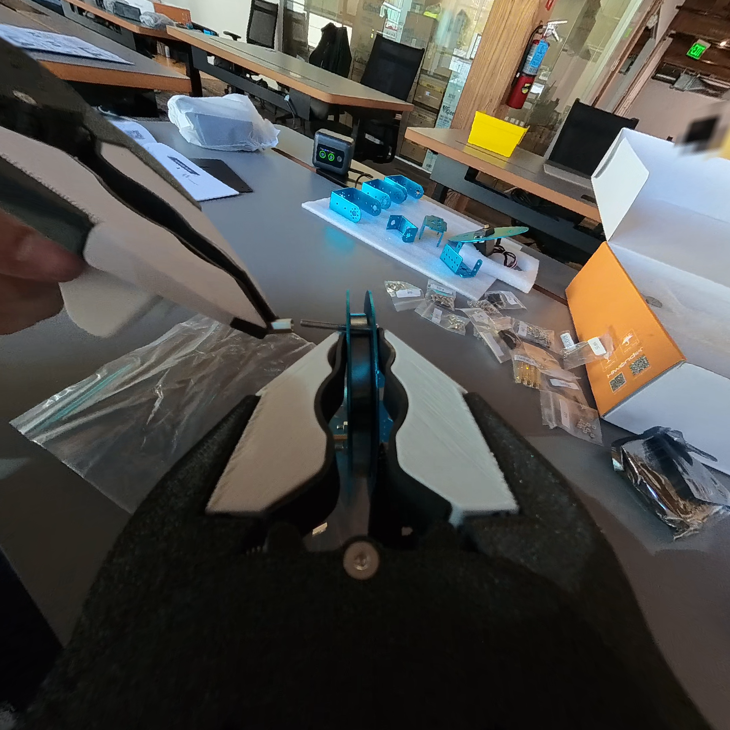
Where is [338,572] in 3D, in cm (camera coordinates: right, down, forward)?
(-0.4, 3.4, 5.0)

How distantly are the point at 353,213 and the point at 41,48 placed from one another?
96.9 centimetres

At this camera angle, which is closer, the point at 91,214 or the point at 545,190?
the point at 91,214

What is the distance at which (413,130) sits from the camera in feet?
3.890

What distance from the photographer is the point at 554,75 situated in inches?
127.30

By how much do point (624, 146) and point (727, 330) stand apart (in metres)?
0.375

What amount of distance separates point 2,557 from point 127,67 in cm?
122.5

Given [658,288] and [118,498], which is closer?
[118,498]

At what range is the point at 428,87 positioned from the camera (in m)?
3.485

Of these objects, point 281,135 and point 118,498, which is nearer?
point 118,498

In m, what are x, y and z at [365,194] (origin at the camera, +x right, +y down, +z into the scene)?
(0.001, -0.284, 0.510)

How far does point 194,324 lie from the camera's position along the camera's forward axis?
0.270m

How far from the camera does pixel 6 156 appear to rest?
0.296 feet

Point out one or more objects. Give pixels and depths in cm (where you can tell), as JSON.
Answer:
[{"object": "orange-and-white box", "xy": [620, 335], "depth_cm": 32.6}, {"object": "clear plastic bag", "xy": [158, 391]}, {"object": "standoff", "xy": [282, 324], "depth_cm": 14.1}, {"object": "white foam sheet", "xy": [355, 229], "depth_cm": 46.6}, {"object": "blue round double-plate assembly", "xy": [360, 379], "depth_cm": 12.5}, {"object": "thin screw", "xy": [322, 324]}]

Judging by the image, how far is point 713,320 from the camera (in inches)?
14.93

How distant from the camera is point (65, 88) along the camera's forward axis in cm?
13.1

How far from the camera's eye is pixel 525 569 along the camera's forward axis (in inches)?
2.11
